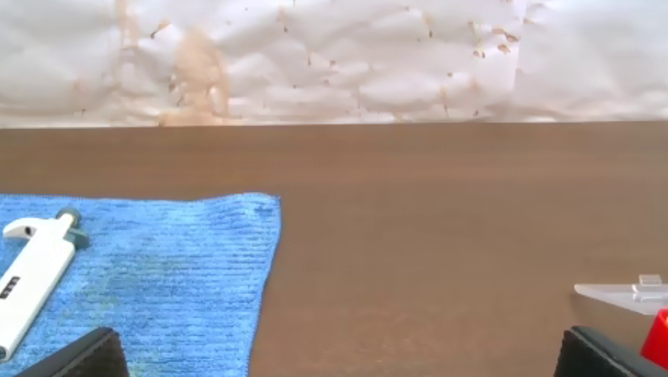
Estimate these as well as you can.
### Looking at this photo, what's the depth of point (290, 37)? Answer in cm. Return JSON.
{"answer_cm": 57.9}

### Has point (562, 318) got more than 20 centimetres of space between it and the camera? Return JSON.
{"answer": true}

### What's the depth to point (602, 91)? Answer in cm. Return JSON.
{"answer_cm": 63.7}

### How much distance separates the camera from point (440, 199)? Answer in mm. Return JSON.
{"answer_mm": 474}

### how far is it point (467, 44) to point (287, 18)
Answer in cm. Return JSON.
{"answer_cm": 22.0}

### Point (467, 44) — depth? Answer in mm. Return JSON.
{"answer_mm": 594}

